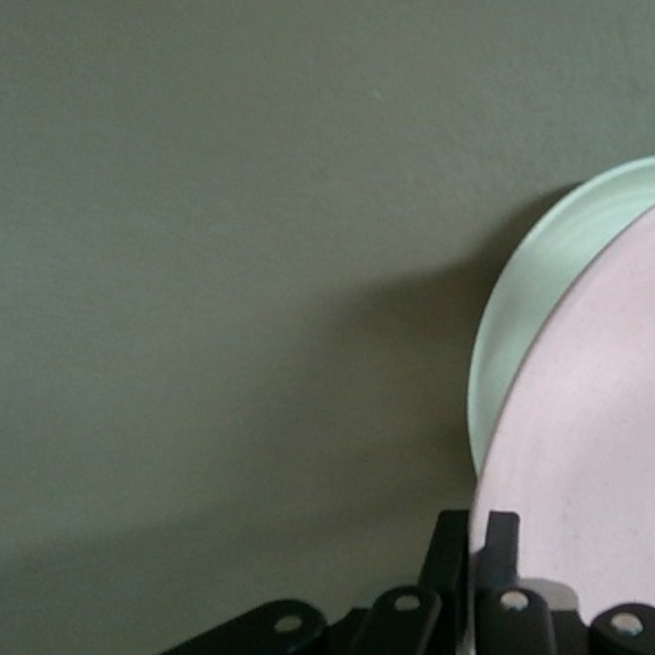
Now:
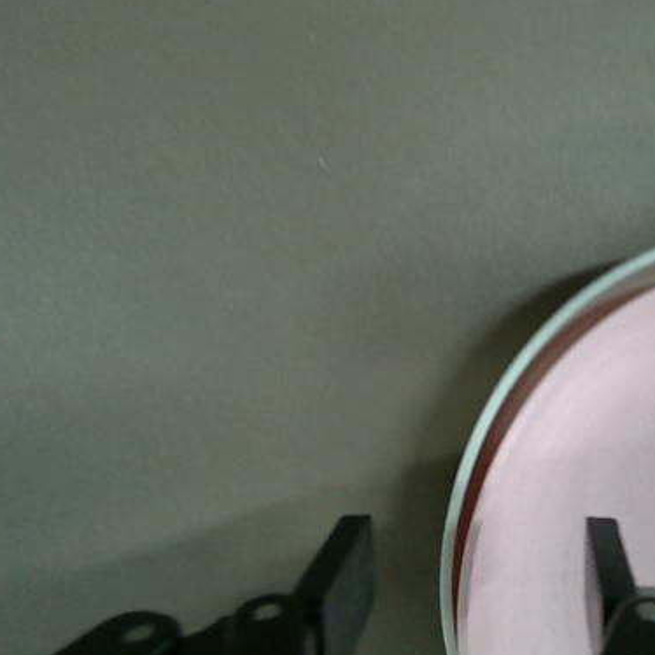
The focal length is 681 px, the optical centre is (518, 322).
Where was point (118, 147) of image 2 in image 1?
[236, 83]
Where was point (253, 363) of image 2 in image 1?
[330, 247]
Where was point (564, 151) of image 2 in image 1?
[557, 100]
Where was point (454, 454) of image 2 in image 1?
[474, 323]
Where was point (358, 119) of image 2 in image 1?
[407, 70]
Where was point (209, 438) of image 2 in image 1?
[298, 302]
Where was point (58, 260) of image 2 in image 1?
[193, 164]
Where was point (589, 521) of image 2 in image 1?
on the gripper
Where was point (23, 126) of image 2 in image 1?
[170, 65]
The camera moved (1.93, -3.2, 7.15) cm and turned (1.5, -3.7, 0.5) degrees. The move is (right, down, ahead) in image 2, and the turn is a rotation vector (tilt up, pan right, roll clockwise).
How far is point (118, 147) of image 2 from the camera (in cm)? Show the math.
In image 1: (236, 83)
Lens distortion: small
With the camera's turn undone = (236, 83) rotated by (-1.5, 3.7, -0.5) degrees = (286, 111)
Shift in x = 286 - 118 = 168 px
Pixels from centre = 286 - 518 = -232 px
Depth = (focal length · move right - pixels from centre · move ahead) / shift = (681 · 1.93 - (-232) · 7.15) / 168 = (1314.33 - (-1658.8)) / 168 = 2973.13 / 168 = 17.7 cm
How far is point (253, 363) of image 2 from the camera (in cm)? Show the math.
In image 1: (330, 247)
Lens distortion: small
With the camera's turn undone = (330, 247) rotated by (-1.5, 3.7, -0.5) degrees = (376, 267)
Shift in x = 376 - 253 = 123 px
Pixels from centre = 376 - 518 = -142 px
Depth = (focal length · move right - pixels from centre · move ahead) / shift = (681 · 1.93 - (-142) · 7.15) / 123 = (1314.33 - (-1015.3)) / 123 = 2329.63 / 123 = 18.9 cm
